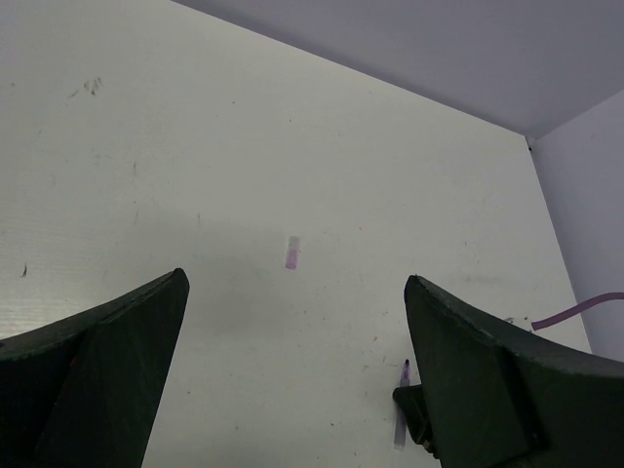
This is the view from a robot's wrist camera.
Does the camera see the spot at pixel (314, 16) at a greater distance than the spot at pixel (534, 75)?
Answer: no
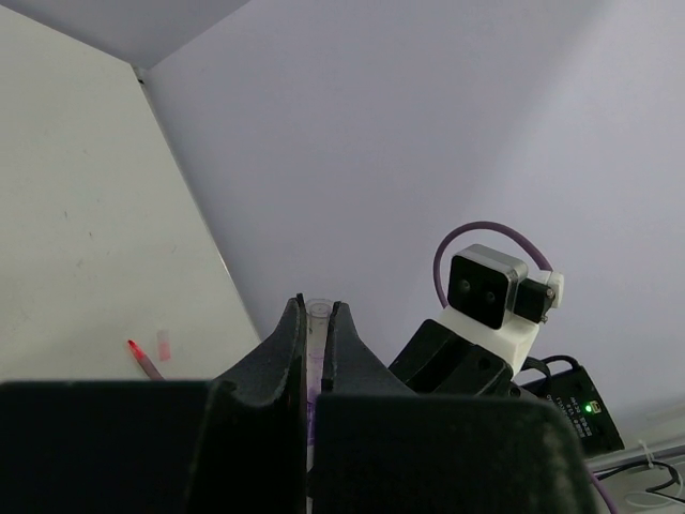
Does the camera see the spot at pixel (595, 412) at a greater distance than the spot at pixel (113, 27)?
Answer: no
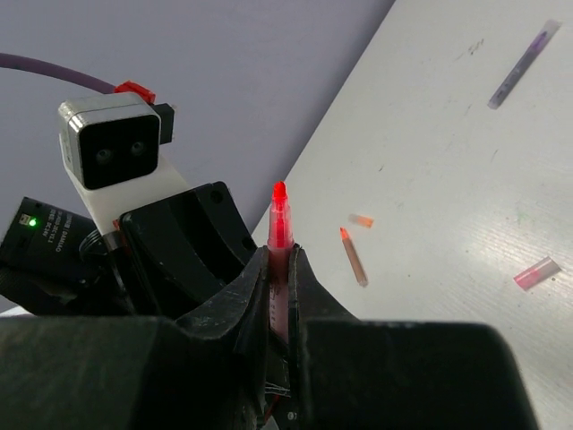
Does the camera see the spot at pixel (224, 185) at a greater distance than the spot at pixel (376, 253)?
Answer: no
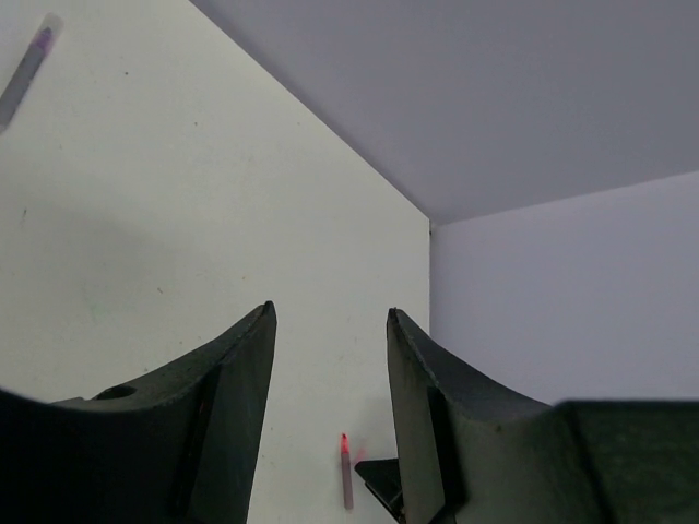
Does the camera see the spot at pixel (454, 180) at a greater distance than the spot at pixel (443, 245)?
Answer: no
